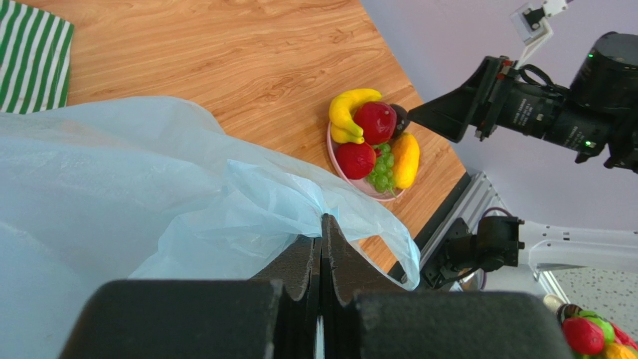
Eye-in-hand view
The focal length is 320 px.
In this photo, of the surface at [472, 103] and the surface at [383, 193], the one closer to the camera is the surface at [472, 103].
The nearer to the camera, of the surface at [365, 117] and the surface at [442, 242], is the surface at [365, 117].
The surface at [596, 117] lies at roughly 34 centimeters from the camera.
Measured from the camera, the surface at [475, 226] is 76 centimeters away.
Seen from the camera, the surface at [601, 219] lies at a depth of 74 centimeters.
